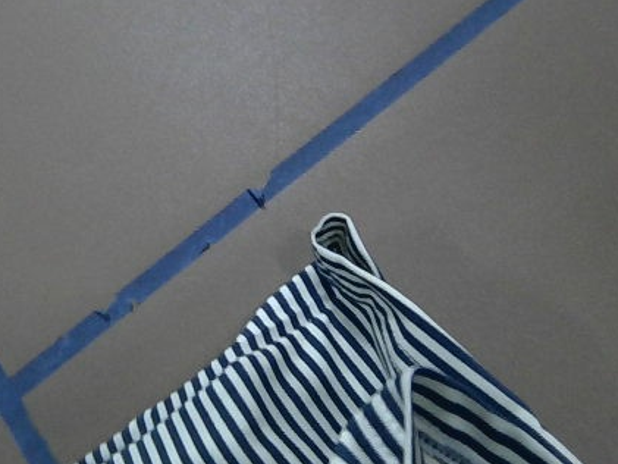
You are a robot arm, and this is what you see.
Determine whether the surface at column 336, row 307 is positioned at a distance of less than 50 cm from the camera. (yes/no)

yes

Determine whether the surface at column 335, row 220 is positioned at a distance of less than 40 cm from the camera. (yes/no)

yes

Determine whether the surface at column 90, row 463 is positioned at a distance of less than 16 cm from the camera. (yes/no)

no

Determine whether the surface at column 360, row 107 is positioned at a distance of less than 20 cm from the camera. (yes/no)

no

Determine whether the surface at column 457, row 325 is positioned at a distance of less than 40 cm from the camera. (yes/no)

yes

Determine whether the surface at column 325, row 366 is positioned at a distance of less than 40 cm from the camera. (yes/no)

yes

